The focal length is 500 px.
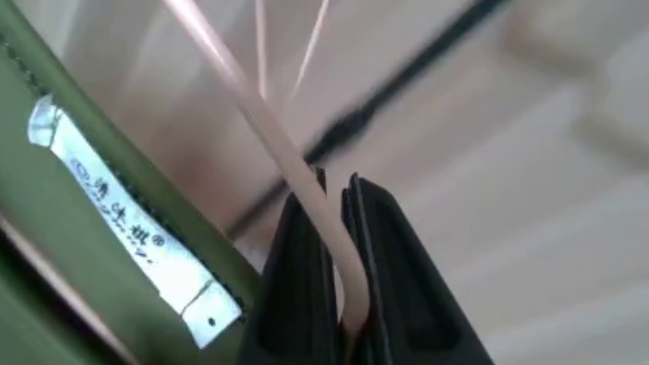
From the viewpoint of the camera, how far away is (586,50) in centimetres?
68.9

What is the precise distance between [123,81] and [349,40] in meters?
0.404

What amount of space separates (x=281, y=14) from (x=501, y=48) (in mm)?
300

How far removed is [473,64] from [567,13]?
12.6cm

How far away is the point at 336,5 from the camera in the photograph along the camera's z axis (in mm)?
682

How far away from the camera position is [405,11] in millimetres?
674

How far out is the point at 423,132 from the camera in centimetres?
82.4

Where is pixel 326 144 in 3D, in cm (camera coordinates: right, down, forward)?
(0.2, -6.3, 86.4)

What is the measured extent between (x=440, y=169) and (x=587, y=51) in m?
0.274

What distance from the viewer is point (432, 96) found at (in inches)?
30.21

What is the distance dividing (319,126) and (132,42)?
32.5 centimetres

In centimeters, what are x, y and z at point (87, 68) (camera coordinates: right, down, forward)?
(-40.7, -19.5, 86.0)

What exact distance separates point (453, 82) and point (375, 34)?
0.444 ft

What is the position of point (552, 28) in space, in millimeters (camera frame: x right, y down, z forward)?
(289, -195, 668)

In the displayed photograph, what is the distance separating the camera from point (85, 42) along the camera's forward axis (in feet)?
2.674

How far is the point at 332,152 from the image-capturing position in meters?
0.870

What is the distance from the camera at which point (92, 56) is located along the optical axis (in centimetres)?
83.2

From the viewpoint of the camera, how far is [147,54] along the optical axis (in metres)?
0.807
